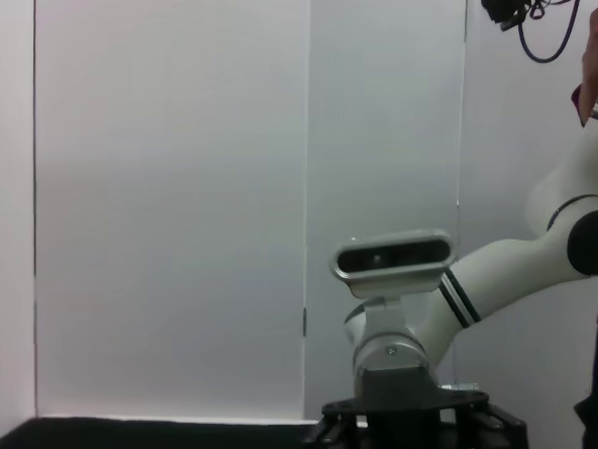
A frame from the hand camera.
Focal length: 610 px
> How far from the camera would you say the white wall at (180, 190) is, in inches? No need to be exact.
about 35 inches
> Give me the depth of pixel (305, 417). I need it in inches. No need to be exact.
about 35 inches
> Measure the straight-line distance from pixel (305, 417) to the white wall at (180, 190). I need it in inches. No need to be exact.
about 15 inches
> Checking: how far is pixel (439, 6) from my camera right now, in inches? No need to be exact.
about 36 inches
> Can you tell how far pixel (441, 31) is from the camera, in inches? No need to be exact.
about 36 inches
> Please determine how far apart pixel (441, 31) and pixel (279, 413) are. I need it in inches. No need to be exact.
about 24 inches
